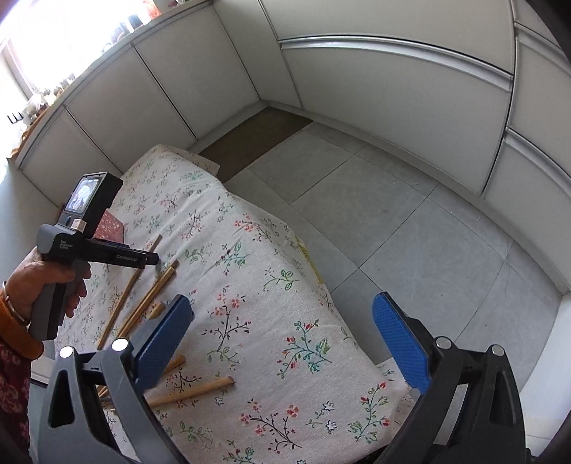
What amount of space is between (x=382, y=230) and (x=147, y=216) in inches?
21.43

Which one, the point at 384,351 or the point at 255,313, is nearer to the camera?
the point at 255,313

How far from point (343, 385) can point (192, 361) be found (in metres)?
0.15

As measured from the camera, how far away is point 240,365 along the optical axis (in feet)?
0.57

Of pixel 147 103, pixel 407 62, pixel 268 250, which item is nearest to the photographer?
pixel 268 250

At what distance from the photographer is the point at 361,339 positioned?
0.43 metres

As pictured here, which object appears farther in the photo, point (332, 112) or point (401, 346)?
point (332, 112)

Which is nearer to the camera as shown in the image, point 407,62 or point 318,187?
point 407,62

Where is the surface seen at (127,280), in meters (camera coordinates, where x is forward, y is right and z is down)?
(0.299, -0.261, 0.080)

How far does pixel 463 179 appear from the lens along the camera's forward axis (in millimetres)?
424

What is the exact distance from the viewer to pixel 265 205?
729 mm

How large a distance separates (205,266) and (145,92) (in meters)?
0.96

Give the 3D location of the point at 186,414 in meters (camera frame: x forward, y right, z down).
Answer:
(0.157, -0.101, 0.187)

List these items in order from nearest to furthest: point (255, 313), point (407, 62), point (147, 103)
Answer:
point (255, 313) → point (407, 62) → point (147, 103)

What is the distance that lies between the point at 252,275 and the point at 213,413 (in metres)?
0.15

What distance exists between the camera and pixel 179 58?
2.303 ft

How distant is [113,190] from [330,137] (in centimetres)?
79.2

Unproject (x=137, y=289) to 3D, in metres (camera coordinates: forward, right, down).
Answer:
(0.278, -0.224, 0.087)

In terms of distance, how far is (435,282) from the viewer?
1.408 ft

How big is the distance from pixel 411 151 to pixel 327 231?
338mm

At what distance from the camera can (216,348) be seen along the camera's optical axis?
192mm

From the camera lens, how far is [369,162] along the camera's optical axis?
0.68 m

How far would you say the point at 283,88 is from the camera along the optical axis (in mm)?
824
